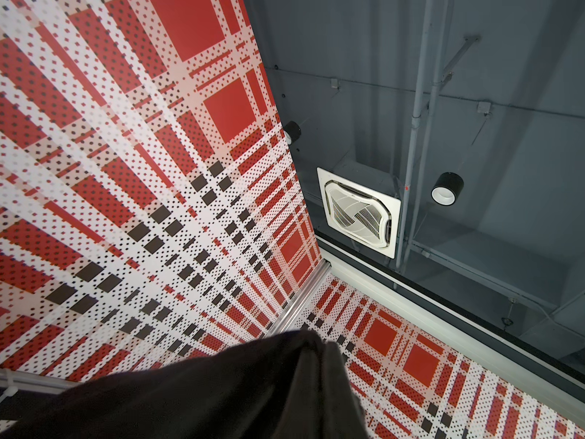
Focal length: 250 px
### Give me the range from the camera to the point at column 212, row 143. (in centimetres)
Approx. 39.2 cm

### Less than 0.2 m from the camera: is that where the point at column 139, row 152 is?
No

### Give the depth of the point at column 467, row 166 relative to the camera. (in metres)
Approx. 2.236 m

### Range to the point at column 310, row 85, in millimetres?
Approx. 2930 mm

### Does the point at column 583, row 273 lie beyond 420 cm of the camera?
No

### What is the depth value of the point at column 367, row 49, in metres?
Approx. 2.218 m

